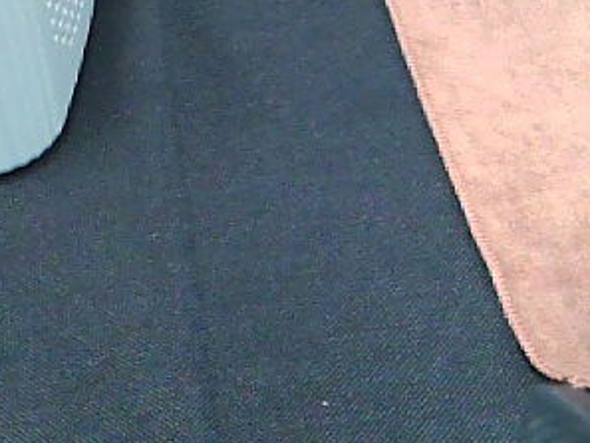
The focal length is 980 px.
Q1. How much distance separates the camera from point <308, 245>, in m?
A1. It's roughly 0.444 m from the lens.

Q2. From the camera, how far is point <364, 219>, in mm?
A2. I'd estimate 453 mm.

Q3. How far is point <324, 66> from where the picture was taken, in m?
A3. That's 0.516 m.

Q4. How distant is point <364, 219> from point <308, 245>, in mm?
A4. Roughly 29 mm in a straight line.

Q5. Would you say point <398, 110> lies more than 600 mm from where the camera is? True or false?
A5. False.

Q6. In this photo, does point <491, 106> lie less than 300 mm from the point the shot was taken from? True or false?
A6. False.

